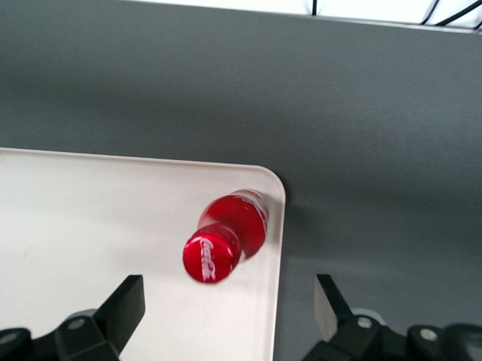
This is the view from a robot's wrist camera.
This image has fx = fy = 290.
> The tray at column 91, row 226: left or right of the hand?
left
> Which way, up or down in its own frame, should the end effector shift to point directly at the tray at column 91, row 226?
down
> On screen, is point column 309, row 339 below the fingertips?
Yes
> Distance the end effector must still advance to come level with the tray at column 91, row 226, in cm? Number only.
17.8
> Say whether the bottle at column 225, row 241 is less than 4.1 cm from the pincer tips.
Yes
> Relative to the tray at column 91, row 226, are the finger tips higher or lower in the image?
Lower
